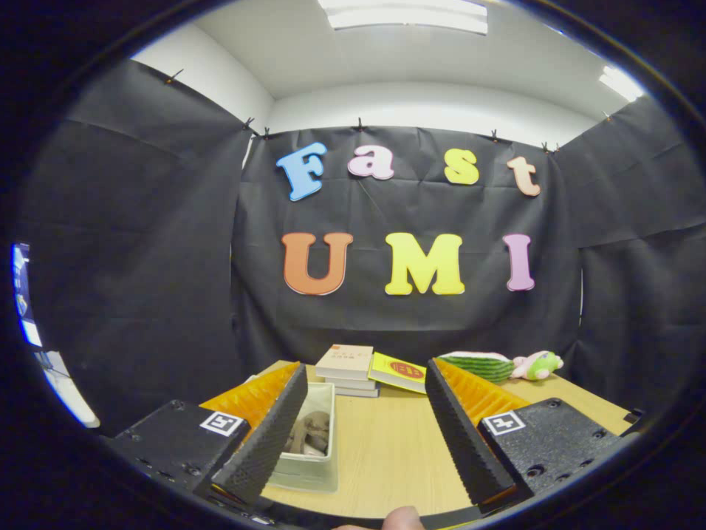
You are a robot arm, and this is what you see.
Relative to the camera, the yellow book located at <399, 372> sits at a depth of 66.9 cm.
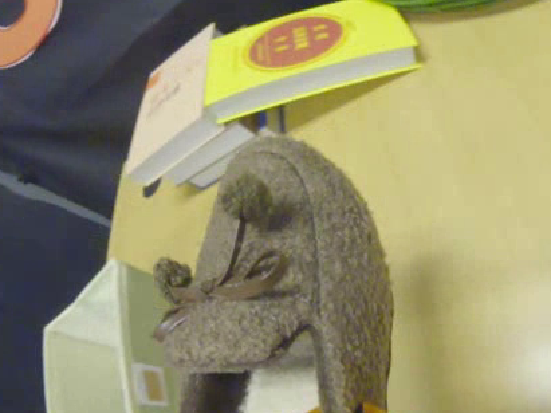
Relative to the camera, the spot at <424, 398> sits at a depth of 30.1 cm.
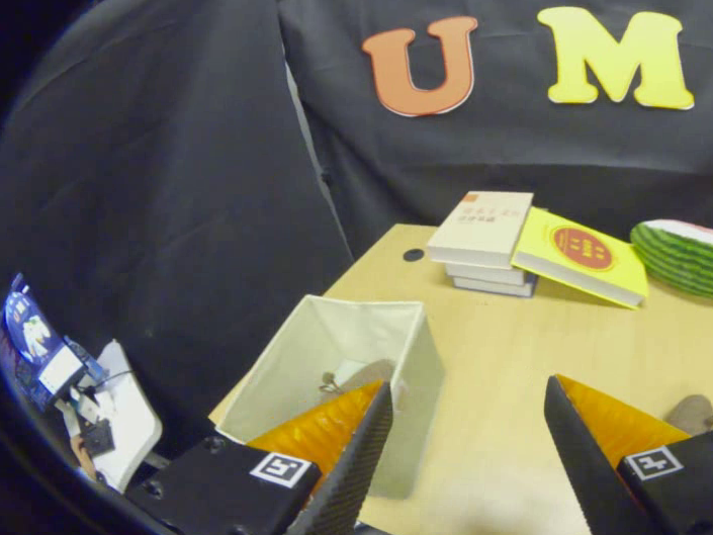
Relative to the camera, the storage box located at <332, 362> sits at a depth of 52.7 cm.
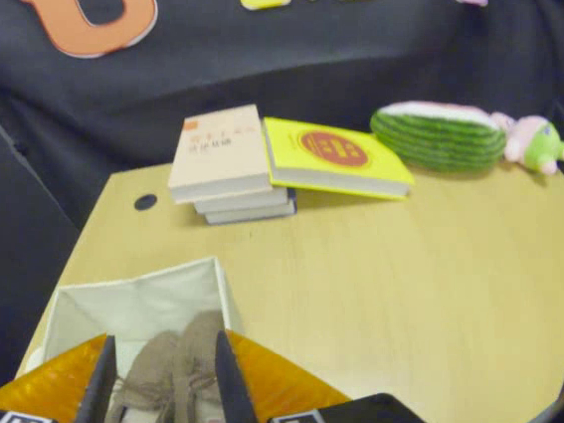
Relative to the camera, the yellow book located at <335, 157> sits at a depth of 54.8 cm.
